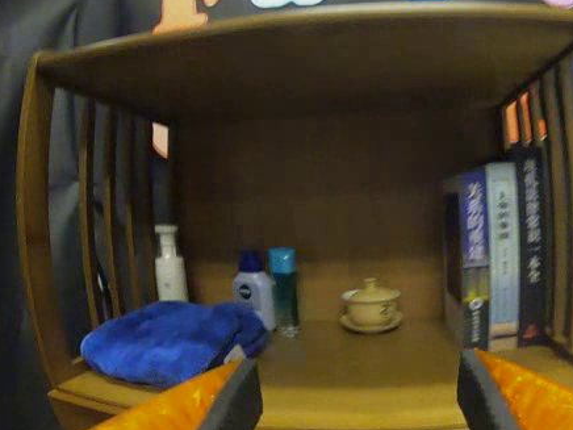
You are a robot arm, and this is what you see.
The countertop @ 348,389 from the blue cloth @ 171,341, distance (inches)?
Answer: ~7.7 inches
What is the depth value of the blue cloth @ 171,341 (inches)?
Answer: ~17.3 inches
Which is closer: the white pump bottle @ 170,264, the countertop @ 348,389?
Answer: the countertop
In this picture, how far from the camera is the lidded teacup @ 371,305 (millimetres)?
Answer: ~584 millimetres
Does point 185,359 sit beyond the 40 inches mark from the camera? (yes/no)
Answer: no
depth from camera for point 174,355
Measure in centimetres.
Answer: ~40.6 centimetres
